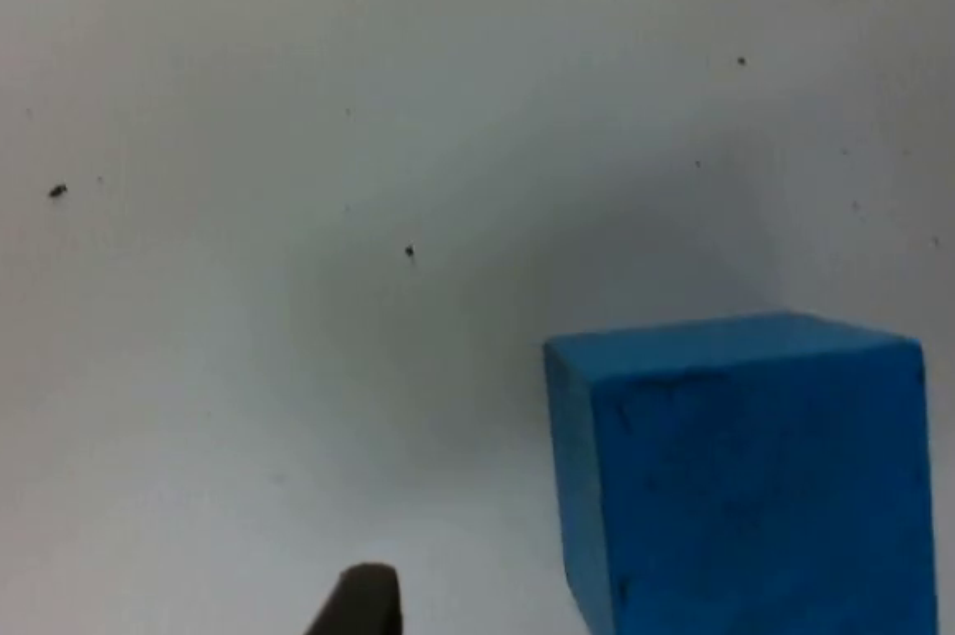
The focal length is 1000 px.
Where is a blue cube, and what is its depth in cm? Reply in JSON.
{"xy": [741, 463], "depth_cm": 14.4}
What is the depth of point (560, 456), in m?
0.183
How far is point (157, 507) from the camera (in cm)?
19.0
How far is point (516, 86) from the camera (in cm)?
18.7
